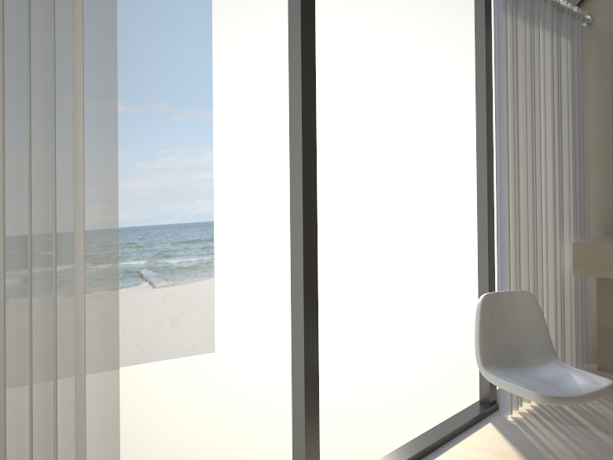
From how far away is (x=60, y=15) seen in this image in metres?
1.48

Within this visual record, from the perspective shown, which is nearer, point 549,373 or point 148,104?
point 549,373

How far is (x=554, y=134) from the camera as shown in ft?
11.9

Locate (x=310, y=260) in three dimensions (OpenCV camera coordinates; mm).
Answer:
(15, 99, 2314)

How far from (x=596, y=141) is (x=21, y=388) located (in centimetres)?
359

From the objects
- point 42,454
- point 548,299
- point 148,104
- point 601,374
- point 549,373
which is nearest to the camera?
point 42,454

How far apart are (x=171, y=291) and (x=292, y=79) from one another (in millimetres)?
11529

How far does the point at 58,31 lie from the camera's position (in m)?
1.49

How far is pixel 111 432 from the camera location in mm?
1599

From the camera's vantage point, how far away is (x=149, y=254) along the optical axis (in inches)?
517

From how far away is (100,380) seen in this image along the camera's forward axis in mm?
1593

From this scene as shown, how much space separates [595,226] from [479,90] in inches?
54.1

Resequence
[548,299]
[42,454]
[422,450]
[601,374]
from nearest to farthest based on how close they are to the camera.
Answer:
[42,454], [422,450], [548,299], [601,374]

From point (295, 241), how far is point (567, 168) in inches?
84.0

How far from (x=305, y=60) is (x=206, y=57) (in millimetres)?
11666

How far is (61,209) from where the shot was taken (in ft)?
4.97

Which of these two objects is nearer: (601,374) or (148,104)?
(601,374)

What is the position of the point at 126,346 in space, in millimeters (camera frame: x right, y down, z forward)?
(-3264, 2097, 13029)

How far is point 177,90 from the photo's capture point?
13159 millimetres

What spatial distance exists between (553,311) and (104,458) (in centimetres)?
268

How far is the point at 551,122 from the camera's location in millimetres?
3566

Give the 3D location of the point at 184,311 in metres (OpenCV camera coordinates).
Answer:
(-2.33, 1.54, 13.55)

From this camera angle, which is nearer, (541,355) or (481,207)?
(541,355)
